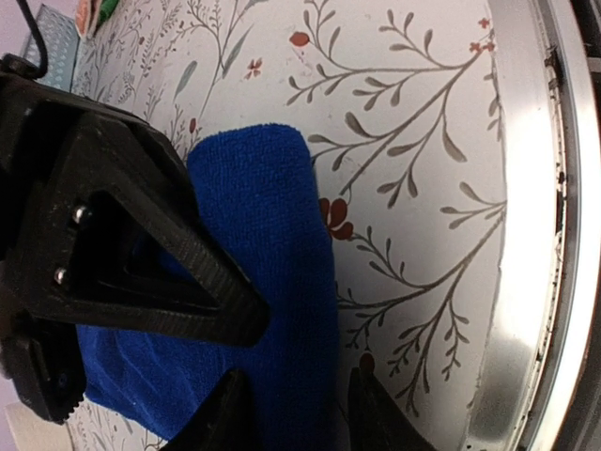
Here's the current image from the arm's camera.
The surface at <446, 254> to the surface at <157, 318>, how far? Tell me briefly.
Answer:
Around 3in.
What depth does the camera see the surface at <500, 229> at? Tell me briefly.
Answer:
The surface at <500, 229> sits about 3in away.
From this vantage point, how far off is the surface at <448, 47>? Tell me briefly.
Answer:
3in or so.
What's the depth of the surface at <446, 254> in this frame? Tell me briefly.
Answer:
3in, roughly.
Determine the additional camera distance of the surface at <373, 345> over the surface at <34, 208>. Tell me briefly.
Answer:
Approximately 1in.
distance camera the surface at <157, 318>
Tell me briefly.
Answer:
Around 3in.
